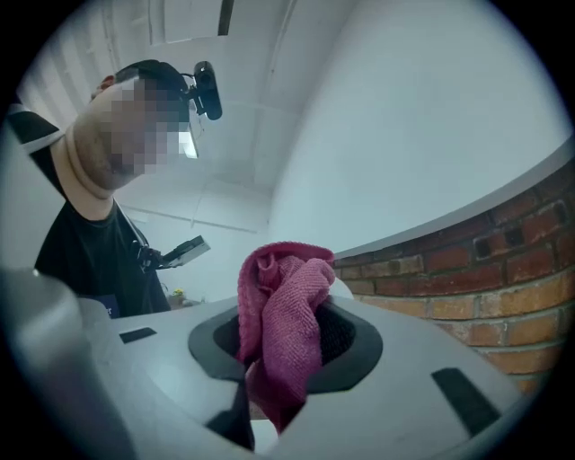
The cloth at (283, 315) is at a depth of 2.8in.
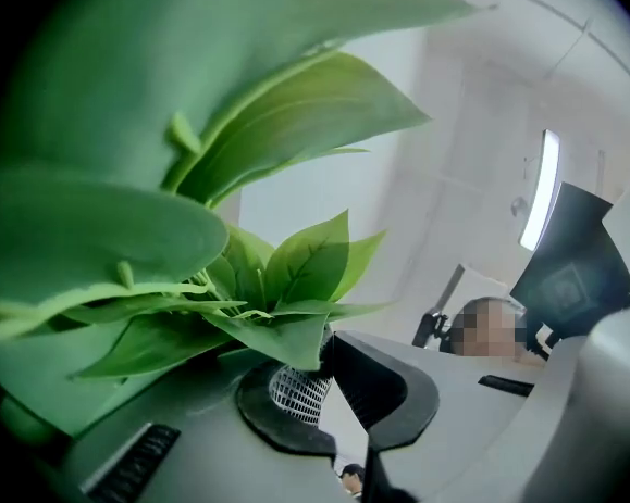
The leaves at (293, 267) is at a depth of 4.6in.
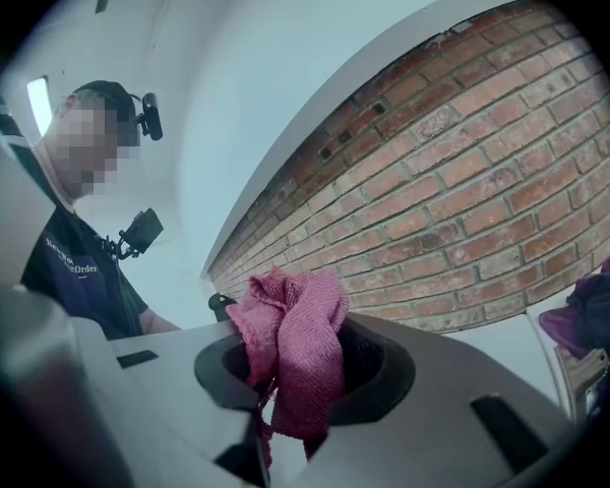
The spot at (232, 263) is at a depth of 48.3in.
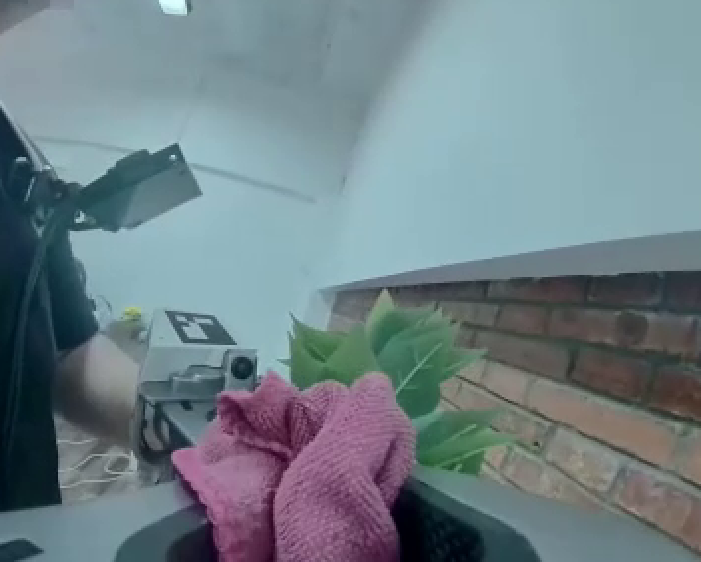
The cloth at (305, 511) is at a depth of 2.6in.
